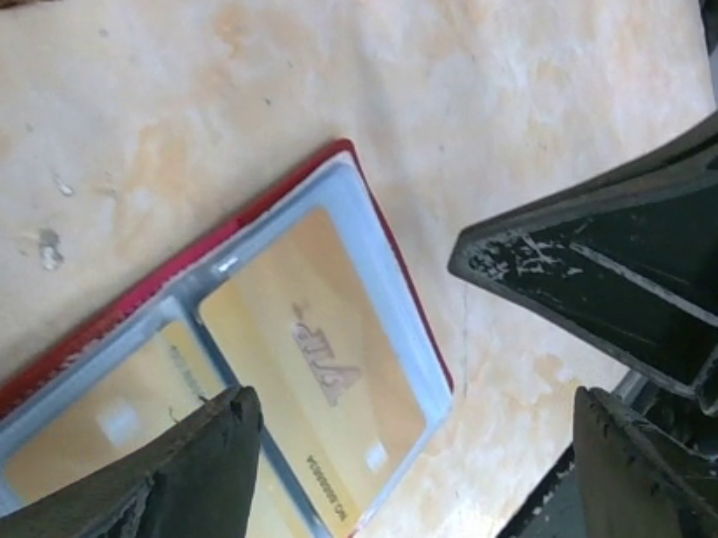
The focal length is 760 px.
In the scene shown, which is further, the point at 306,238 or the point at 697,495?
the point at 306,238

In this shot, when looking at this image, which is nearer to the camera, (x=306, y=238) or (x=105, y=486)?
(x=105, y=486)

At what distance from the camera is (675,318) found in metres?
0.21

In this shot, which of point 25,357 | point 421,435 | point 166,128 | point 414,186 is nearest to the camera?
point 25,357

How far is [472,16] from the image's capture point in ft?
1.06

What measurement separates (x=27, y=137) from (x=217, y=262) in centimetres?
5.3

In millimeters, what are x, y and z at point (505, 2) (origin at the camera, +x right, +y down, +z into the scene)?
(68, -122, 347)

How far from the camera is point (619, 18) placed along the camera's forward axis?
0.46 meters

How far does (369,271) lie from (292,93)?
60 millimetres

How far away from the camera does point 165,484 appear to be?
0.10m

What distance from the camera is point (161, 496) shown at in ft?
0.31

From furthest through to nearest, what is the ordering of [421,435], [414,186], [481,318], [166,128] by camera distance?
[481,318] → [414,186] → [421,435] → [166,128]

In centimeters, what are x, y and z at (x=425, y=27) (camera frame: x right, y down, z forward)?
(2.6, -9.4, 29.6)

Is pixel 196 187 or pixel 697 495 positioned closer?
pixel 697 495

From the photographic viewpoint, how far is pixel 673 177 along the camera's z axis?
0.19 meters

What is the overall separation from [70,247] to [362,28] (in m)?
0.14

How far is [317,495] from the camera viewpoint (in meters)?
0.21

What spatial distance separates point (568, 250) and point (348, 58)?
102mm

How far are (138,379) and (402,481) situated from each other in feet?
0.37

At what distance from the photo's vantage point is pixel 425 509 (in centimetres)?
26.8

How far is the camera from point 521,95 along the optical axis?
1.155ft

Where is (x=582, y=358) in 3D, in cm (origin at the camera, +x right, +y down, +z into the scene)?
(11.6, 4.6, 38.0)

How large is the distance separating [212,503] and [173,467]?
17 mm
